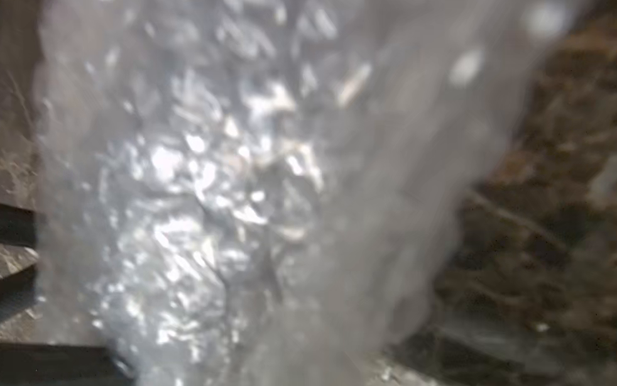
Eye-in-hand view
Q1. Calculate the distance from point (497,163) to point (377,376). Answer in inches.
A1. About 2.3 inches, straight-line.

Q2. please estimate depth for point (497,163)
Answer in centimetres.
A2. It's roughly 10.3 centimetres from the lens.

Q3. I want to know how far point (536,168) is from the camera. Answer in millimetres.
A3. About 101 millimetres.

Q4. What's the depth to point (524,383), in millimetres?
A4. 106 millimetres, roughly.

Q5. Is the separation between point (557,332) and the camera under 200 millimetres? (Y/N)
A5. Y.

